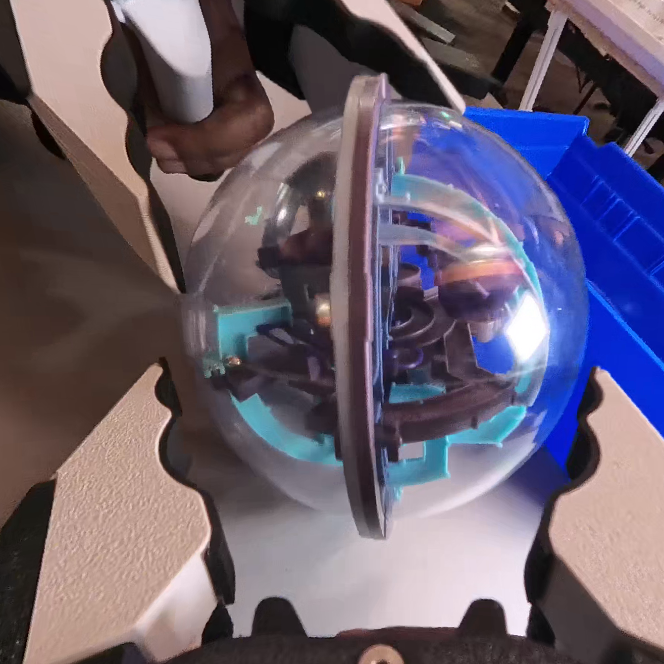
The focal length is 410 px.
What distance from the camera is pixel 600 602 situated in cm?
5.1

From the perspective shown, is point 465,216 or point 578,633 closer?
point 578,633

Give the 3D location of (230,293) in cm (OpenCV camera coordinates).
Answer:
(-2.7, -0.9, 12.1)

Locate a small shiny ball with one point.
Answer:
(321, 310)

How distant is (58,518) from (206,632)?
0.312ft

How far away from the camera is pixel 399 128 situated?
0.118m

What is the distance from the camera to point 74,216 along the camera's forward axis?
276mm

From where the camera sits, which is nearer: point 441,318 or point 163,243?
point 441,318

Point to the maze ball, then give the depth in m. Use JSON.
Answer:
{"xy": [381, 311], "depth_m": 0.098}

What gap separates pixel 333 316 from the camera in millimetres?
92

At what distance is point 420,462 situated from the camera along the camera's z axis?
10.5 cm

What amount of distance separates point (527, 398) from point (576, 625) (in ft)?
0.201

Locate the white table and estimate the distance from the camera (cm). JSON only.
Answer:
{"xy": [371, 573], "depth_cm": 18.1}

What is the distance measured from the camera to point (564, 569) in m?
0.057

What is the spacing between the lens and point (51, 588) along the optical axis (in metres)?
0.063

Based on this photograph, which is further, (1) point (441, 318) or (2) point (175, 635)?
(1) point (441, 318)

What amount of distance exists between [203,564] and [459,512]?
18.4 centimetres

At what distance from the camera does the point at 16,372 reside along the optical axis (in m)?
0.207

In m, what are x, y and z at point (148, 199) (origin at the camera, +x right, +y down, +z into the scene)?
(-0.049, -0.035, 0.128)

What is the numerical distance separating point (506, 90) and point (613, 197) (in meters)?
3.085
